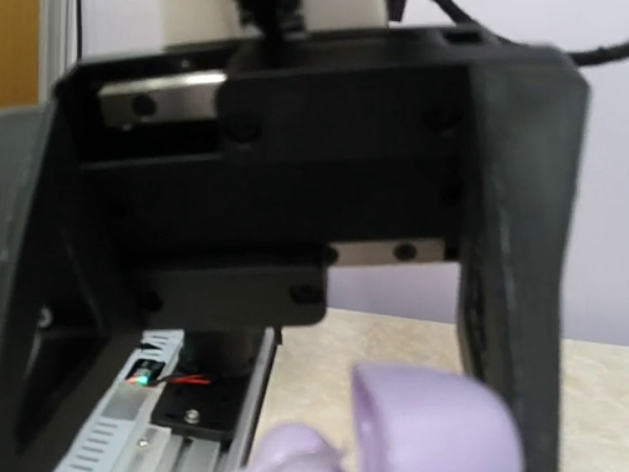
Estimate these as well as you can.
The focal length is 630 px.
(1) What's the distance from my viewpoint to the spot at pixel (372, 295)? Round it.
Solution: Approximately 78 centimetres.
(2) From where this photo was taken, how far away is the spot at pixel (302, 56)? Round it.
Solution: Roughly 12 centimetres.
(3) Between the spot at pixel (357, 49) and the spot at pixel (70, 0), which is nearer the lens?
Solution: The spot at pixel (357, 49) sits closer.
